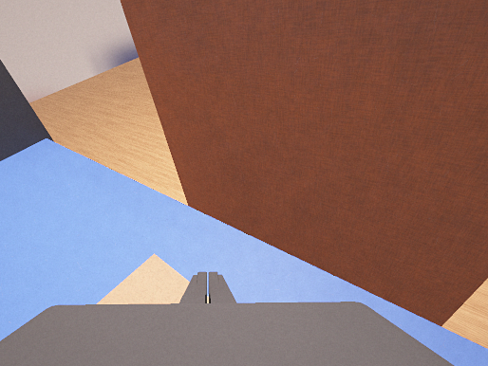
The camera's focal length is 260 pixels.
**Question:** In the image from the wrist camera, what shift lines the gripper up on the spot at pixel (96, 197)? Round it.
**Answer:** Left: 18 centimetres and up: 4 centimetres.

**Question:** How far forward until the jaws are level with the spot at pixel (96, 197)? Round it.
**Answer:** 28 centimetres.

